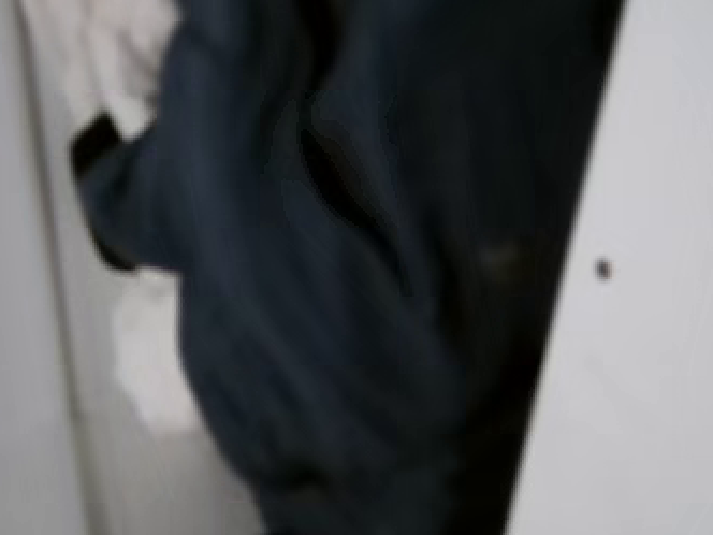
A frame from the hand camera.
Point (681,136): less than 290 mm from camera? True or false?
True
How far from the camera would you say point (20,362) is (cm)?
132.6 cm
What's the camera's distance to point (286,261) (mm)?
472 mm
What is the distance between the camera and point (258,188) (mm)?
472 mm
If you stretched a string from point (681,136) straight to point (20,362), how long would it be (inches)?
51.7 in
